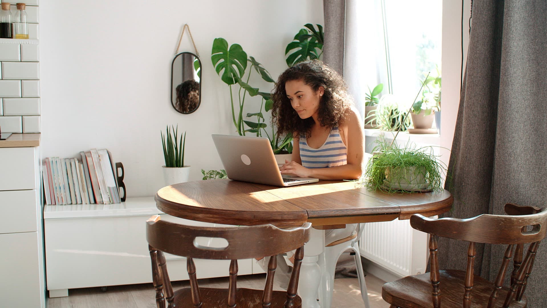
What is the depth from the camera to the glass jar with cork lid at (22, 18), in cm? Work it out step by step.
Edges: (21, 3), (21, 38)
Physical span across the view ≈ 21.8 cm
Apparent span = 38 − 3 = 35 px
Focal length ≈ 460 px
Distance = focal length × physical span / apparent span = 460 × 21.8 / 35 = 286.5 cm
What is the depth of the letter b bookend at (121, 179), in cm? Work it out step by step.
Edges: (119, 162), (122, 202)
Physical span across the view ≈ 26.8 cm
Apparent span = √((122 − 119)² + (202 − 162)²) = 40 px
Distance = focal length × physical span / apparent span = 460 × 26.8 / 40 = 308.2 cm
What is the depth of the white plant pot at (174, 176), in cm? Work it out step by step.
Edges: (163, 174), (189, 174)
Physical span across the view ≈ 17.1 cm
Apparent span = 189 − 163 = 26 px
Distance = focal length × physical span / apparent span = 460 × 17.1 / 26 = 302.5 cm
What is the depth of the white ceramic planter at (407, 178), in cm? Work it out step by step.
Edges: (383, 183), (428, 183)
Physical span across the view ≈ 16.9 cm
Apparent span = 428 − 383 = 45 px
Distance = focal length × physical span / apparent span = 460 × 16.9 / 45 = 172.8 cm
